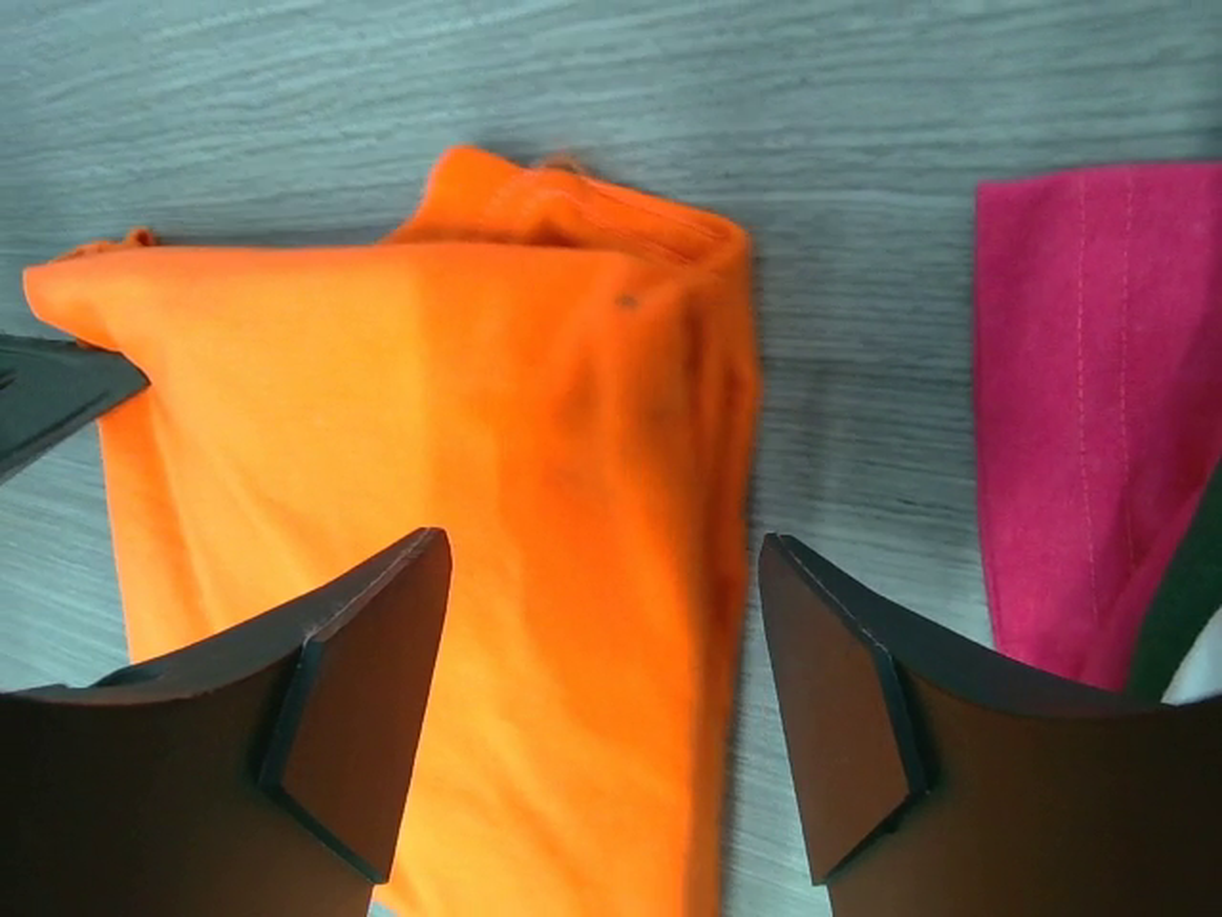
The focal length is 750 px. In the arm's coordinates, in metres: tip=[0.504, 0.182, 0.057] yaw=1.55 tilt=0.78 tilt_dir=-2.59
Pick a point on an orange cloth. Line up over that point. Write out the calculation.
Orange cloth: pixel (524, 377)
Where the gripper would land: (637, 524)
Gap right in the image ≈ -0.025 m
Gap up in the image ≈ 0.031 m
Image right, in the arm's axes = (cos(yaw), sin(yaw)) = (cos(1.55), sin(1.55)) = (0.021, 1.000)
Image up, in the arm's axes = (-sin(yaw), cos(yaw)) = (-1.000, 0.021)
Move = gap right × image right + gap up × image up = -0.025 × (0.021, 1.000) + 0.031 × (-1.000, 0.021) = (-0.032, -0.024) m
Target = tip + move = (0.504, 0.182) + (-0.032, -0.024) = (0.472, 0.158) m
Length of the move = √((-0.032)² + (-0.024)²) = 0.040 m
Lined up before moving (within 0.02 m)? 0.040 ≥ 0.02, so no
